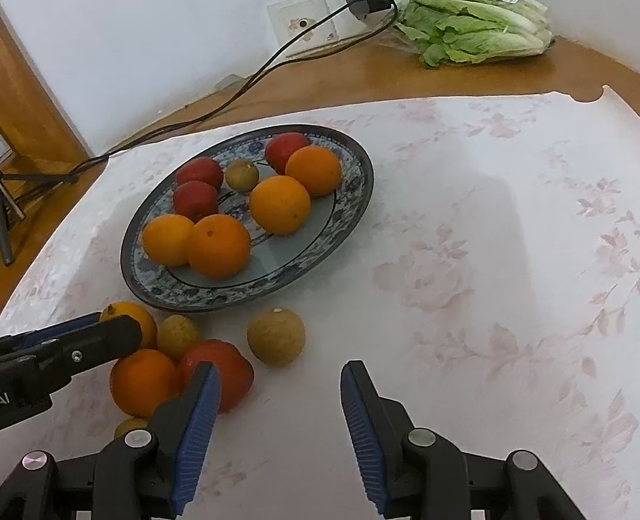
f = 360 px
Estimate the camera's range to point (x=180, y=326). No need to be exact. Answer: Depth: 151mm.
Camera-to-point (x=115, y=15) range? No need to be exact. Answer: Point (x=115, y=15) sits about 335mm away.
Is point (x=411, y=123) out past 100mm from the camera? True or false? Answer: true
How far off is point (x=315, y=50) from whoever took this picture? No need to be exact. Answer: Depth: 475mm.
Compute the depth of point (x=133, y=126) in camera coordinates. No need to be exact. Answer: It's about 449mm away.
